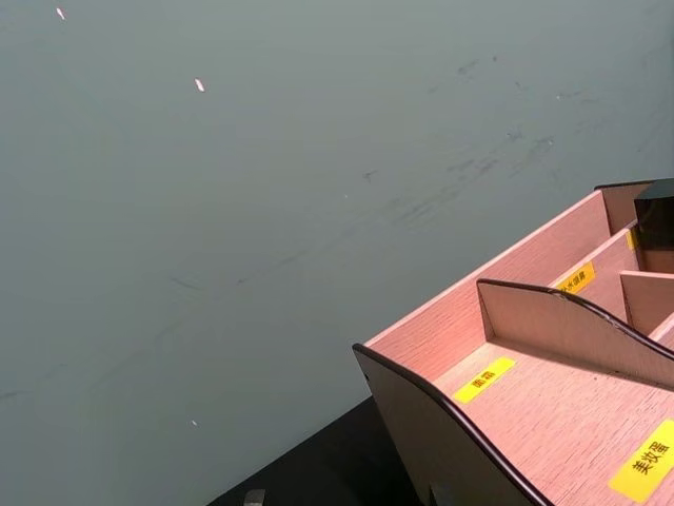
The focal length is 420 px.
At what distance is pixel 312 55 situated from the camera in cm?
38.1

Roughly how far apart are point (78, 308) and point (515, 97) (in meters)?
0.493

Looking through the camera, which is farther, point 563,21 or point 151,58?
point 563,21

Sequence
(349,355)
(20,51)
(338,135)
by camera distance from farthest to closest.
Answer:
1. (349,355)
2. (338,135)
3. (20,51)

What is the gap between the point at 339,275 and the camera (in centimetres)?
43.0

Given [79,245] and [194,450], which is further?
[194,450]

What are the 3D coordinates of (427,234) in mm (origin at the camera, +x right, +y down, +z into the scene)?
(98, -13, 461)

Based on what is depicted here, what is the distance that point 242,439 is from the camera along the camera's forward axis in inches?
16.66

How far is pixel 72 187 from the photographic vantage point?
33.1 cm

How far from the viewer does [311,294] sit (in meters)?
0.423

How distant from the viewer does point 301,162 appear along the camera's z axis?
0.396 m

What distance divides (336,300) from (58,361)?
10.00 inches

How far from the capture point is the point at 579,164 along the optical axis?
0.525 m

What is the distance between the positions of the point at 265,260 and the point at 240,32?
0.204 m

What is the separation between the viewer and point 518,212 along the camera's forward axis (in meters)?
0.502

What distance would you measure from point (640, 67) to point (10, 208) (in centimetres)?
71.5

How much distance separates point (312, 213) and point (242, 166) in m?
0.080

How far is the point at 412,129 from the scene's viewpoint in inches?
16.98

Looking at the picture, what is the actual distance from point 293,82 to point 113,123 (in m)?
0.157

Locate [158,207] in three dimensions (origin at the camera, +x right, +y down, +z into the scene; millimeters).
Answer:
(-156, -34, 357)

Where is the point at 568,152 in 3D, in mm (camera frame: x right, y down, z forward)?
(286, -118, 514)

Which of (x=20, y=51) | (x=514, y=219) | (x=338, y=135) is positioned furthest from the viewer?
(x=514, y=219)
